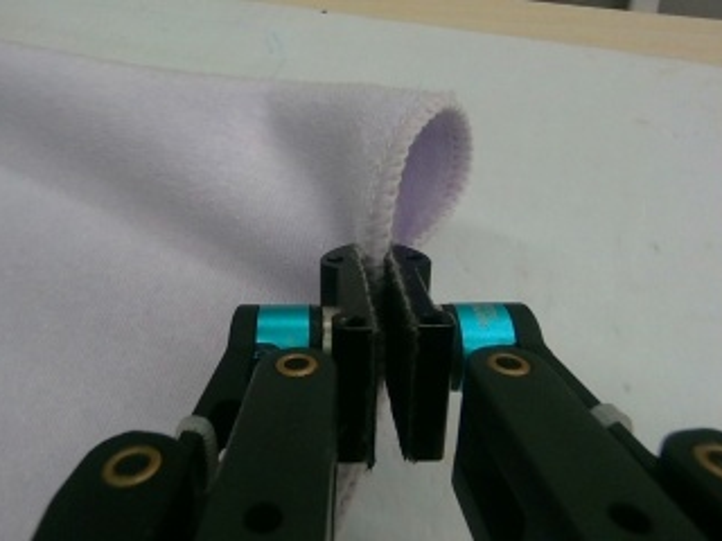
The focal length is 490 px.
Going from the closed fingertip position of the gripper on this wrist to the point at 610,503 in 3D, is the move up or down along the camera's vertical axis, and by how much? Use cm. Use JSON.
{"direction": "down", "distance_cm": 1.7}

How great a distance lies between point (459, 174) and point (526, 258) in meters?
0.036

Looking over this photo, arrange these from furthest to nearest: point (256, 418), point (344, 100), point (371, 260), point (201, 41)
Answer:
1. point (201, 41)
2. point (344, 100)
3. point (371, 260)
4. point (256, 418)

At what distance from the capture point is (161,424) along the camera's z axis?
139 mm

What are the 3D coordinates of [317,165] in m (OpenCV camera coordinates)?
(-0.014, -0.033, 0.155)

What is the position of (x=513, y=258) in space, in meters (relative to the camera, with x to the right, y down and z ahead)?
(0.051, -0.004, 0.171)

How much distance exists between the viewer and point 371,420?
3.23 inches

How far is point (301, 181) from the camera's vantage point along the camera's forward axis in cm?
15.8

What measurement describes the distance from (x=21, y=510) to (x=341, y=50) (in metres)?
0.230

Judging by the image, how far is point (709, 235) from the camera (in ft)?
0.573

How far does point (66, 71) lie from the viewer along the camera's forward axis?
0.190 meters

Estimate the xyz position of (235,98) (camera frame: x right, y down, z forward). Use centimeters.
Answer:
(-4.4, -6.1, 16.9)

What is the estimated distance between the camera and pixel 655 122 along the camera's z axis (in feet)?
0.681

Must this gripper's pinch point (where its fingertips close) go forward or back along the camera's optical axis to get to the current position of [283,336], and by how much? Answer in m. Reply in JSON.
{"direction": "back", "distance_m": 0.029}

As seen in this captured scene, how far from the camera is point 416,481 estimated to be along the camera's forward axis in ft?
0.428

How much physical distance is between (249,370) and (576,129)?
0.182 m

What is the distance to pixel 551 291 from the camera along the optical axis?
16.3 centimetres

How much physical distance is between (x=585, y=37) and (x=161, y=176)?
0.233 metres

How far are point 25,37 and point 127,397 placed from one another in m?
0.253

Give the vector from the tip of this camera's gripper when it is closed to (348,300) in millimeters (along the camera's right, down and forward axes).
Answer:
(-2, -1, -24)

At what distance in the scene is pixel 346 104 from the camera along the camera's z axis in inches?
5.70

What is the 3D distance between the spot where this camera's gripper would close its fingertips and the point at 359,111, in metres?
0.058

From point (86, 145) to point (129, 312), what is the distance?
7.3 cm

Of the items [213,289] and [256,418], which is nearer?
[256,418]

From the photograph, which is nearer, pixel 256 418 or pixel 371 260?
pixel 256 418

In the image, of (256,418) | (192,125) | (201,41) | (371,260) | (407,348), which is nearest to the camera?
(256,418)

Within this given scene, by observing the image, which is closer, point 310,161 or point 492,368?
point 492,368
